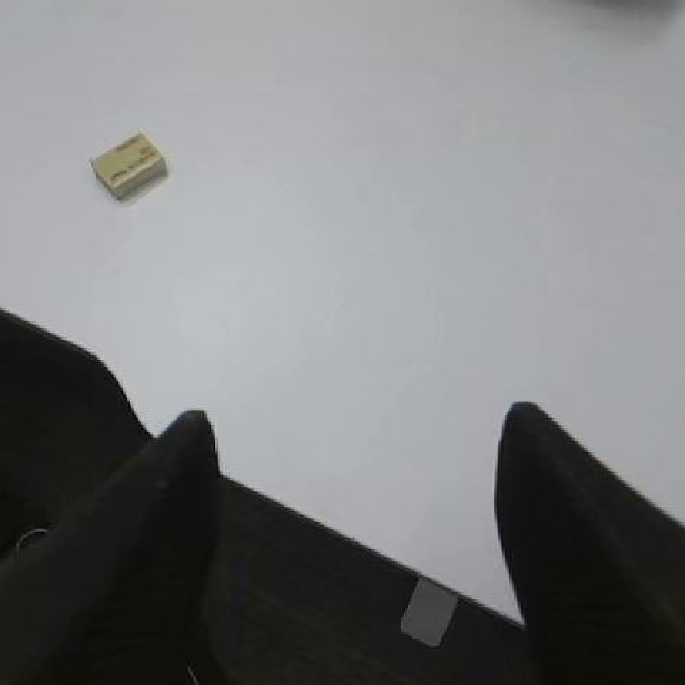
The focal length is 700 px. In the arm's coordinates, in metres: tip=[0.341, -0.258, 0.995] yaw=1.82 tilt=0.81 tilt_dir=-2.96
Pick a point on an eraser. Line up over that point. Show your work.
Eraser: pixel (133, 163)
Going straight down, the gripper lands at: (300, 585)
Gap right in the picture ≈ -0.099 m
Gap up in the picture ≈ 0.189 m
Picture right, in the arm's axes = (cos(yaw), sin(yaw)) = (cos(1.82), sin(1.82)) = (-0.247, 0.969)
Picture up, in the arm's axes = (-sin(yaw), cos(yaw)) = (-0.969, -0.247)
Move = gap right × picture right + gap up × picture up = -0.099 × (-0.247, 0.969) + 0.189 × (-0.969, -0.247) = (-0.159, -0.143) m
New position = tip + move = (0.341, -0.258) + (-0.159, -0.143) = (0.182, -0.401) m
Distance to move = √((-0.159)² + (-0.143)²) = 0.214 m
Lined up to begin with (within 0.02 m)? 0.214 ≥ 0.02, so no
